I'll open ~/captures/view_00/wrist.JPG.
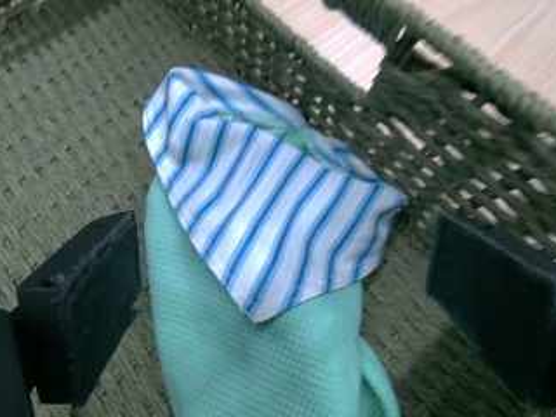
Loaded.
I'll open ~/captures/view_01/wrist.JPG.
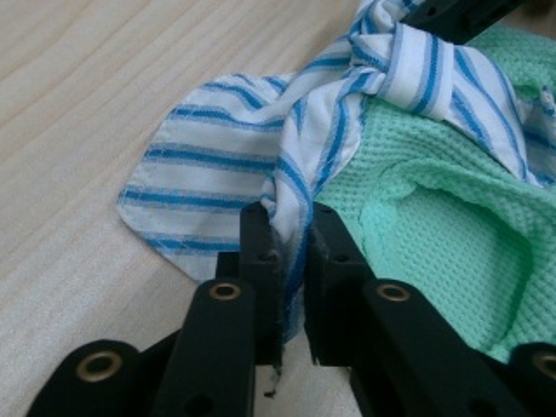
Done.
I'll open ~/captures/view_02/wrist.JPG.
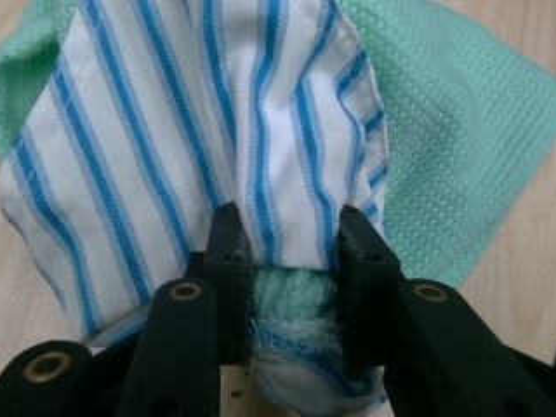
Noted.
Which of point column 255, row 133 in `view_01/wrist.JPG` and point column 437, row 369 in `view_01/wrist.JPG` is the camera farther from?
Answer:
point column 255, row 133 in `view_01/wrist.JPG`
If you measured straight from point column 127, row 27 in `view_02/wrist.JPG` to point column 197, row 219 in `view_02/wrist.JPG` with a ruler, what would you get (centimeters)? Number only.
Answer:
5.0
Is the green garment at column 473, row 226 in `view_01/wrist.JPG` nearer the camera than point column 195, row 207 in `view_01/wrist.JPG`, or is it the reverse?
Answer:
point column 195, row 207 in `view_01/wrist.JPG`
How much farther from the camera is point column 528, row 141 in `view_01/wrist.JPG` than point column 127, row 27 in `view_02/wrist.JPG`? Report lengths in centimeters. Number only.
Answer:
3.6
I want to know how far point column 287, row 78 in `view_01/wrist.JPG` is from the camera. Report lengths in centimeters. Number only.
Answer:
14.1
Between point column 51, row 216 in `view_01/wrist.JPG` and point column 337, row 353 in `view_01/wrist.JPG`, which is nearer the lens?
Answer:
point column 337, row 353 in `view_01/wrist.JPG`
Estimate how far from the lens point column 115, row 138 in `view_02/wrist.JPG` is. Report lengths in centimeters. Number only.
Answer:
8.8
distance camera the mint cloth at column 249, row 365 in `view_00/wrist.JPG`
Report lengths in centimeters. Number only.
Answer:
15.7
